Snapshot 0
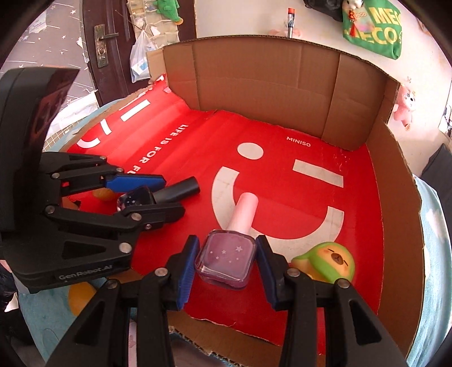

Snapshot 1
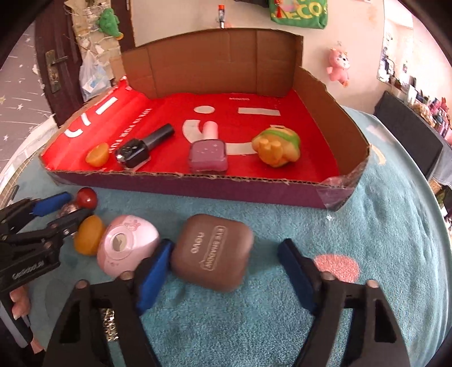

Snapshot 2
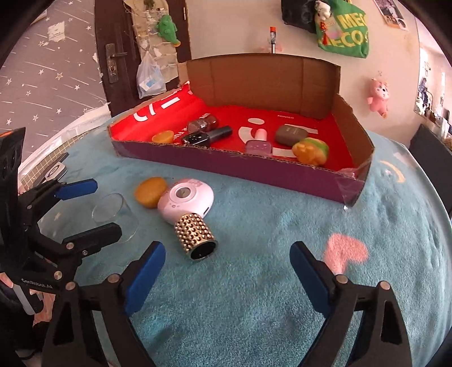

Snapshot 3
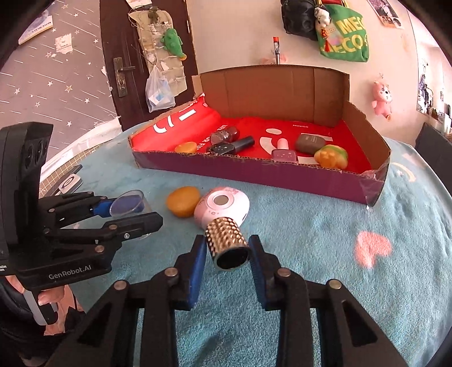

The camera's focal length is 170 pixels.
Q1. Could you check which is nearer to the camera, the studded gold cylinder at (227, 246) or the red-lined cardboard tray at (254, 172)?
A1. The studded gold cylinder, I think.

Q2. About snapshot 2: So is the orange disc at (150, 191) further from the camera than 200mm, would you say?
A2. no

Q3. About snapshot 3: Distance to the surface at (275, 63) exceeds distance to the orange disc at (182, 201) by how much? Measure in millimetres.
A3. 654mm, approximately.

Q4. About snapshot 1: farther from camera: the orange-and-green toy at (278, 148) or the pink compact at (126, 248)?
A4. The orange-and-green toy is further away.

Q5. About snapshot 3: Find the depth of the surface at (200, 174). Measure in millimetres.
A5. The surface at (200, 174) sits about 232mm away.

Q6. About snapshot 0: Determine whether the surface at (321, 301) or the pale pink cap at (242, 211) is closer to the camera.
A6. The nearer one is the surface at (321, 301).

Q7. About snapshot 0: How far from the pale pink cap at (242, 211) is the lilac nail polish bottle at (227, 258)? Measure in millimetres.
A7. 41mm or so.

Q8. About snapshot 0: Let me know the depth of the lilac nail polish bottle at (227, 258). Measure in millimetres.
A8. Looks like 104mm.

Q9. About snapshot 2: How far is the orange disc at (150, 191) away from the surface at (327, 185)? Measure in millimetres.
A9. Around 174mm, point to point.

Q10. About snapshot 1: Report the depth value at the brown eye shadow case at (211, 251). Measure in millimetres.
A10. 101mm, roughly.

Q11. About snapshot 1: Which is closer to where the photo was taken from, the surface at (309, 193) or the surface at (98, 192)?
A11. The surface at (309, 193).

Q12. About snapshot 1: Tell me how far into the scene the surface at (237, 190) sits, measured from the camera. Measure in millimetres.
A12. Maybe 119mm.

